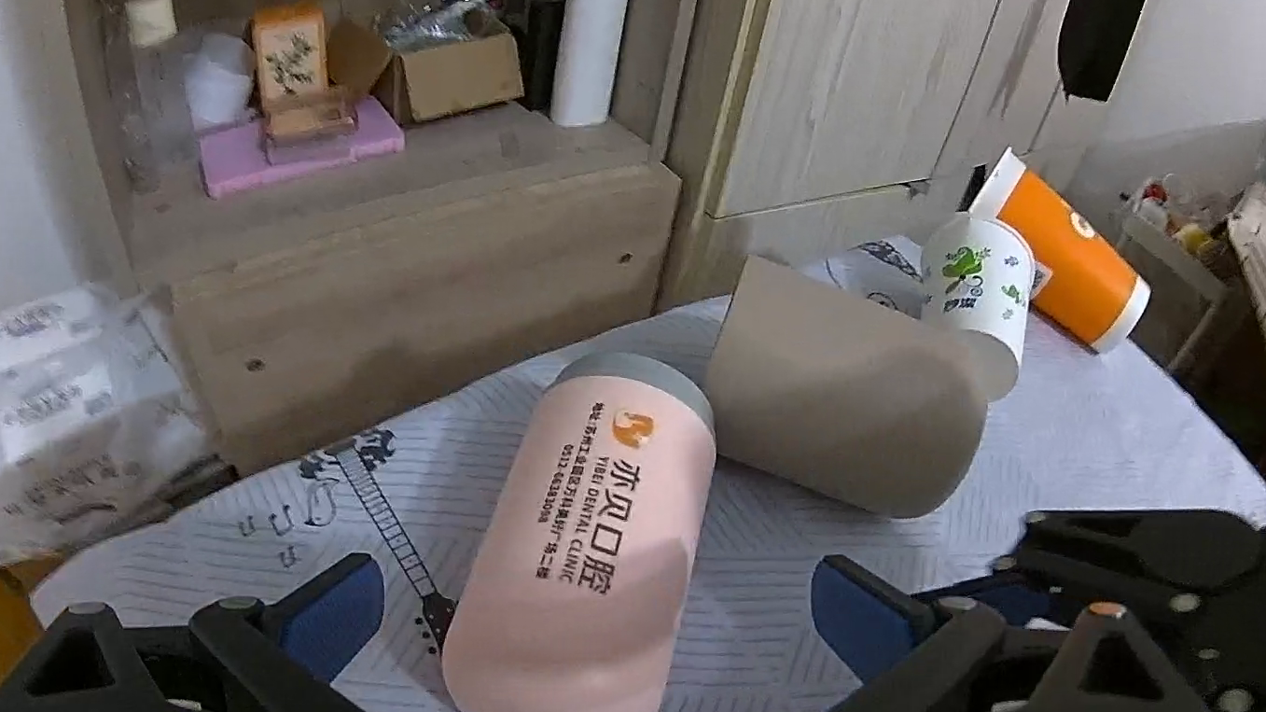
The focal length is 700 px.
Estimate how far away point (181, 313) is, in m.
0.44
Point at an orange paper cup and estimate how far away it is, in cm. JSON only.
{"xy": [1068, 253], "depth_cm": 35.0}
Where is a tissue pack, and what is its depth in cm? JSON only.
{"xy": [23, 421], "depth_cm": 47.8}
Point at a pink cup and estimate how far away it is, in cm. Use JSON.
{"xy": [592, 561], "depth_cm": 16.8}
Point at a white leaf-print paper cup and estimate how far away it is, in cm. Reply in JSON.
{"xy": [980, 290], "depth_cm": 29.2}
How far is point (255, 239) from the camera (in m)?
0.46
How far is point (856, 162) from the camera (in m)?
0.68
